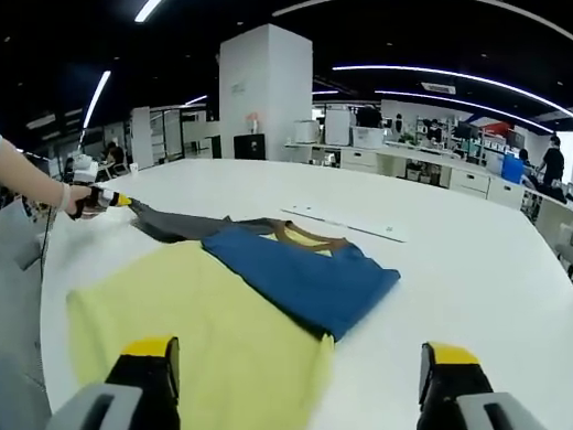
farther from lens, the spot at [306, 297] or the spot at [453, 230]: The spot at [453, 230].
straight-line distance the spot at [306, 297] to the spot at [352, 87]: 6602 millimeters.
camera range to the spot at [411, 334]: 196 millimeters.
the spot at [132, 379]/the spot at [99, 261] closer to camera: The spot at [132, 379].
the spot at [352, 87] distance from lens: 5510 millimeters.
